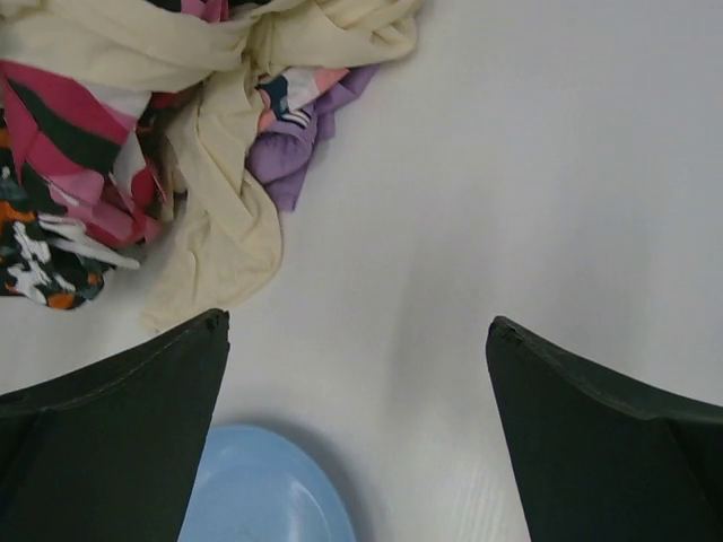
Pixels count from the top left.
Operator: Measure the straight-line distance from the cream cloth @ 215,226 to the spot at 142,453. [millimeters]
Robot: 346mm
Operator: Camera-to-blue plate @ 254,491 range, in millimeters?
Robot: 342mm
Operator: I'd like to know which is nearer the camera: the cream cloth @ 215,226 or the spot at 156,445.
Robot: The spot at 156,445
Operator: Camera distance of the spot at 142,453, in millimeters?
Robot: 93mm
